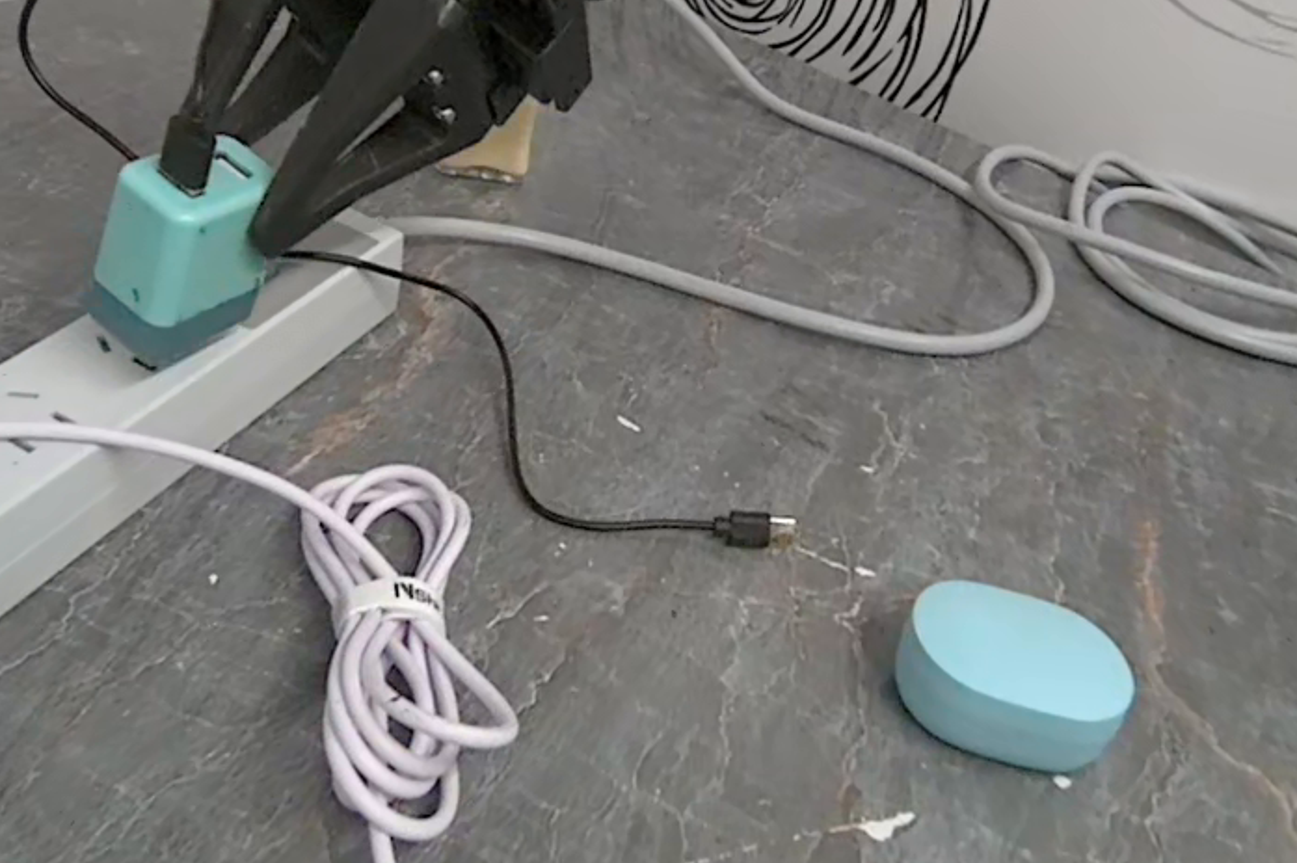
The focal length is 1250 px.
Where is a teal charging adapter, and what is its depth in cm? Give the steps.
Location: (183, 272)
Opposite edges: (107, 230), (264, 270)
Size in the image = sqrt((264 - 107)**2 + (270 - 230)**2) = 162 px
Actual size ~ 4.0 cm
Distance from the camera = focal length * actual size / size in the image = 1250 * 4.0 / 162 = 30.9 cm
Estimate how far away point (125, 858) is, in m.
0.267
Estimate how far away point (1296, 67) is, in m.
0.618
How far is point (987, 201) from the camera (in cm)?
59.1
